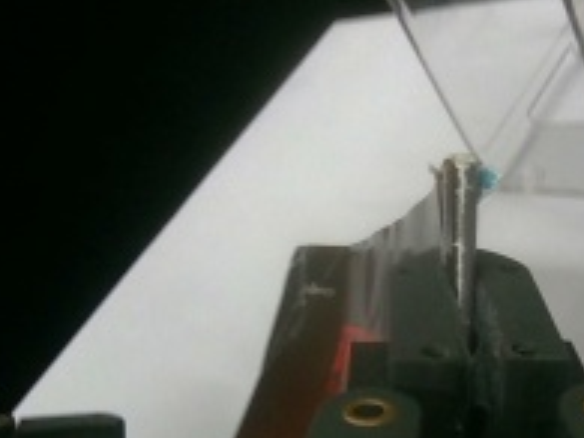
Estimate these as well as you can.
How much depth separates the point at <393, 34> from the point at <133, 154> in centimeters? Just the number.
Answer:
81.3
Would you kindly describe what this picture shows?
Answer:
A dark gripper with a brass-coloured ring is in front of a slim, upright metallic-looking piece and some clear, plastic-like film, with a white surface and a black area behind.
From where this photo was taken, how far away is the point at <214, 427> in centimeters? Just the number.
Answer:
33.7
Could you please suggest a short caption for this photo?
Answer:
Dark gripper above a white surface
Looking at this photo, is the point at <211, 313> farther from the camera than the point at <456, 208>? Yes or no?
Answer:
yes
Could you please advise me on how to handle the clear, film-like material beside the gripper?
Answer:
Move it gently and slowly, as it looks thin and could snag or tear.
